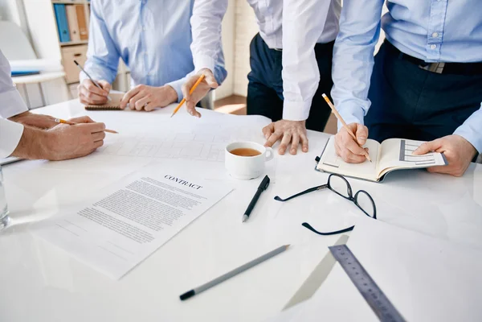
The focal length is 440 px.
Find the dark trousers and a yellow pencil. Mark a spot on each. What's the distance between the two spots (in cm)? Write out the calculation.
Dark trousers: at (274, 84), depth ≈ 127.4 cm
Yellow pencil: at (343, 122), depth ≈ 92.7 cm
Difference across the image ≈ 18.7 cm
Depth difference = 127.4 - 92.7 = 34.7 cm
Total distance = √(difference across the image² + depth difference²) = √(18.7² + 34.7²) = 39.4 cm
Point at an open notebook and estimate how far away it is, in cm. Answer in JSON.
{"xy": [379, 158], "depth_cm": 89.0}
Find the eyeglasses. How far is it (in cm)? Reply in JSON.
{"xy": [344, 192], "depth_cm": 79.6}
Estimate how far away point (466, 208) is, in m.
0.765
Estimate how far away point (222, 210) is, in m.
0.735
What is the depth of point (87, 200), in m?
0.746
